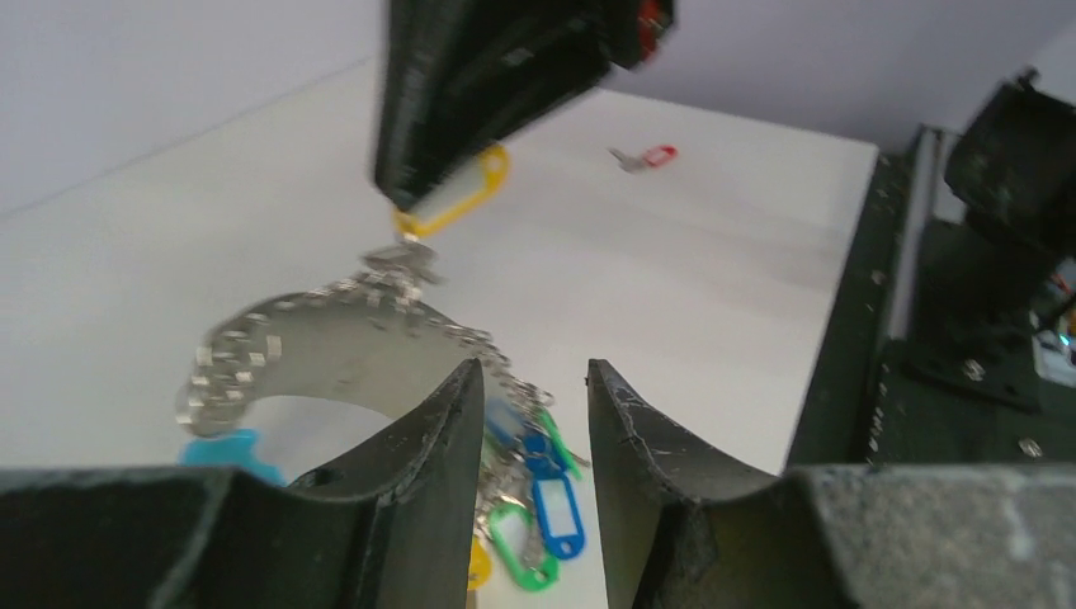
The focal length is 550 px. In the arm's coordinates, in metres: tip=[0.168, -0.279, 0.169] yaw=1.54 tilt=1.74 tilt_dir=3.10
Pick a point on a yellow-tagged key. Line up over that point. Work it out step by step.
Yellow-tagged key: pixel (459, 188)
Spot straight below the gripper: below the picture
Offset right in the picture ≈ -0.024 m
Offset up in the picture ≈ 0.059 m
Picture right, in the arm's axes = (cos(yaw), sin(yaw)) = (cos(1.54), sin(1.54)) = (0.031, 1.000)
Picture up, in the arm's axes = (-sin(yaw), cos(yaw)) = (-1.000, 0.031)
Move = offset right × picture right + offset up × picture up = -0.024 × (0.031, 1.000) + 0.059 × (-1.000, 0.031) = (-0.060, -0.022) m
Goal = tip + move = (0.168, -0.279) + (-0.060, -0.022) = (0.108, -0.301) m
Length of the move = √((-0.060)² + (-0.022)²) = 0.064 m
Lined up already (within 0.02 m)? 0.064 ≥ 0.02, so no
